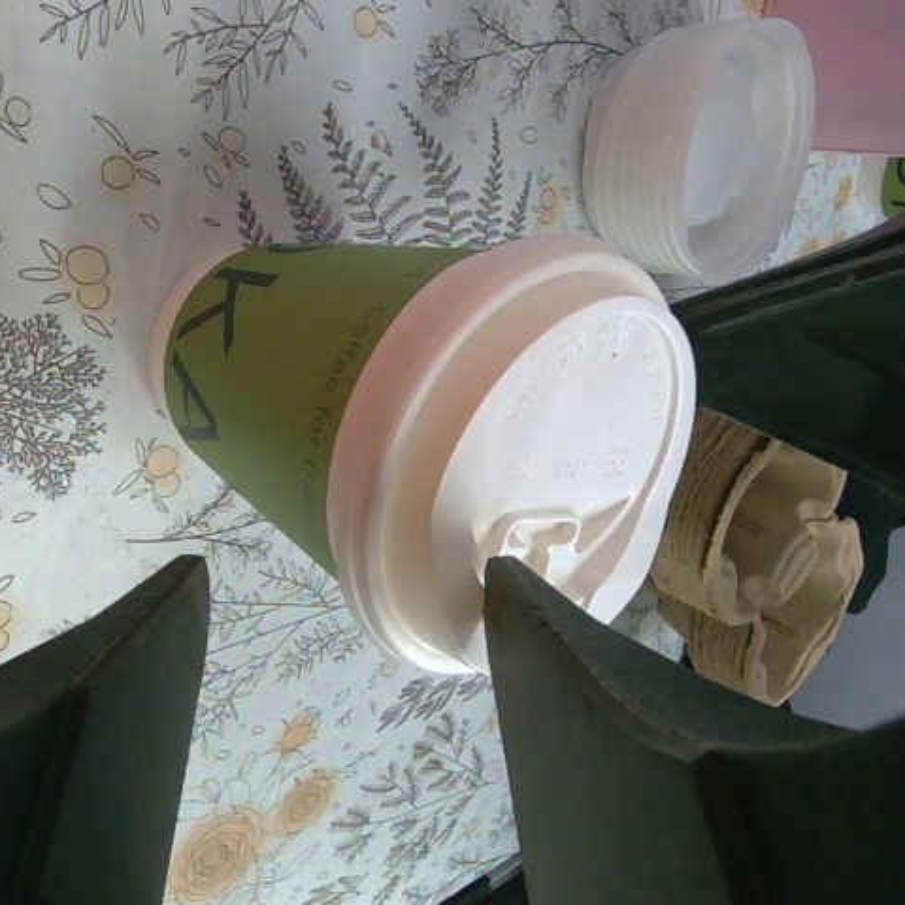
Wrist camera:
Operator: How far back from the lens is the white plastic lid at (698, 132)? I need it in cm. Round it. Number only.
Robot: 29
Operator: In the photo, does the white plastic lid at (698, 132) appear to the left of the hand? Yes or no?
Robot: no
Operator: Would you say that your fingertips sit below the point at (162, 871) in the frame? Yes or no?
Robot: no
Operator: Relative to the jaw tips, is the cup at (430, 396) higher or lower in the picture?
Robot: higher
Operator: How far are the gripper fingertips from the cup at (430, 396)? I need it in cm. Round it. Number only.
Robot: 4
